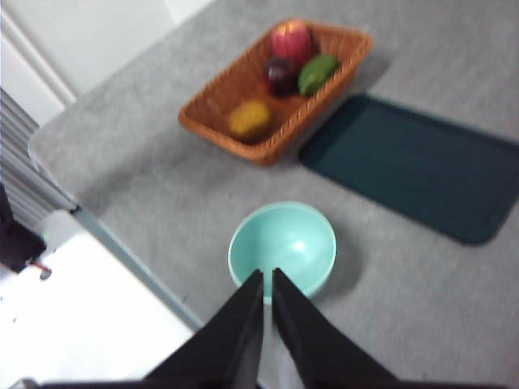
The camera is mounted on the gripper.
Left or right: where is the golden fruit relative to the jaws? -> Left
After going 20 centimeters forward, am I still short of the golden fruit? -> Yes
